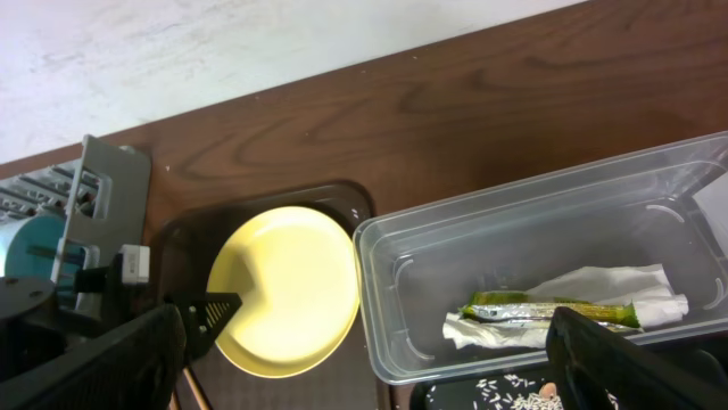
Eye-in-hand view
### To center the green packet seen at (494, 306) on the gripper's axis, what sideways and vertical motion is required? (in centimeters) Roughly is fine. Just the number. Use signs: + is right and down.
12, 15

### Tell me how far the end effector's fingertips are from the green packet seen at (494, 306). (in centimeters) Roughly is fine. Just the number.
27

